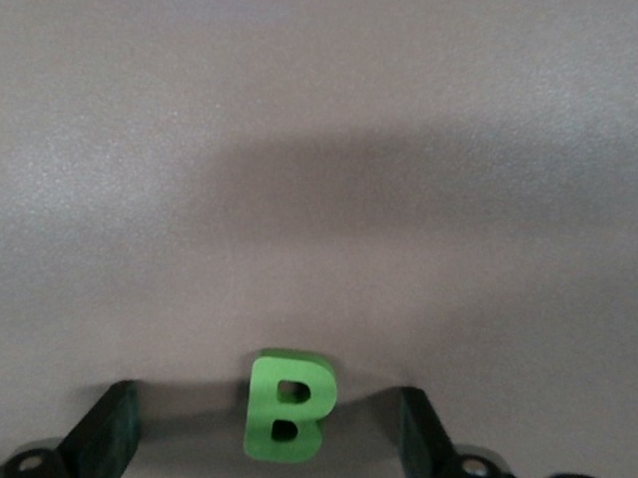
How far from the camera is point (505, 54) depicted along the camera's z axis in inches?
5.39

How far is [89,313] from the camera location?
5.57 inches

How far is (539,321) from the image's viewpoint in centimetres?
14.7

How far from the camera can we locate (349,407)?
148mm

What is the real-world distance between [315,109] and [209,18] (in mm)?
39

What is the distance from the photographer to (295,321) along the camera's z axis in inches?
5.68

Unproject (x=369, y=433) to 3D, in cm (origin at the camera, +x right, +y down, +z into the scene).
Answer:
(1.5, 5.9, 15.0)

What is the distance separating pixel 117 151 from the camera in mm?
136

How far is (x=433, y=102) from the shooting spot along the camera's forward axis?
13.8 cm

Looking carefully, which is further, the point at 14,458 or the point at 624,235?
the point at 624,235

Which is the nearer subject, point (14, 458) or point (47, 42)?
point (14, 458)

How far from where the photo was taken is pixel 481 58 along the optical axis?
137 millimetres

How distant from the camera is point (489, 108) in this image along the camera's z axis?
0.139 meters

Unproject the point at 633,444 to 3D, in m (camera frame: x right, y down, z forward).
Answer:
(0.096, 0.063, 0.153)

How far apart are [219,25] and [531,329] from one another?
0.126m

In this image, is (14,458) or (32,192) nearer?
(14,458)

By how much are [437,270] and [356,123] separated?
49mm

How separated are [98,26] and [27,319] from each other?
0.287ft

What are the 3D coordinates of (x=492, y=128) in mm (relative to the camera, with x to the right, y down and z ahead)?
(49, -31, 139)

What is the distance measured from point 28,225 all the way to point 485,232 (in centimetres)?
13.3

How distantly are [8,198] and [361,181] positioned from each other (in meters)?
0.102
